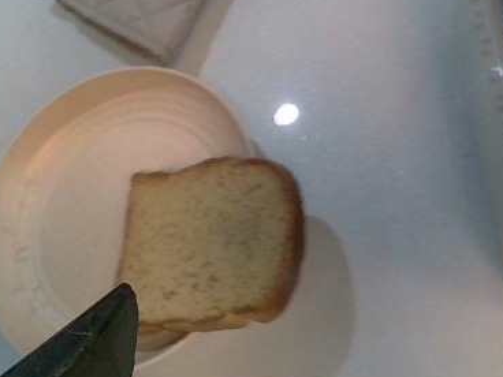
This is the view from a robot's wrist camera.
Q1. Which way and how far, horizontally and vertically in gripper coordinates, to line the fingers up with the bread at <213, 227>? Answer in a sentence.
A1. The gripper should go 73 mm left and 125 mm down.

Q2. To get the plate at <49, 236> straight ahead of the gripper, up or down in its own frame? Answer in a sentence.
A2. In the tool frame, pointing straight at the plate at <49, 236> requires the gripper to move down.

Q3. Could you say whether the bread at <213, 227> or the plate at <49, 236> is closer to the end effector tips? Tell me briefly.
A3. Should be the bread.

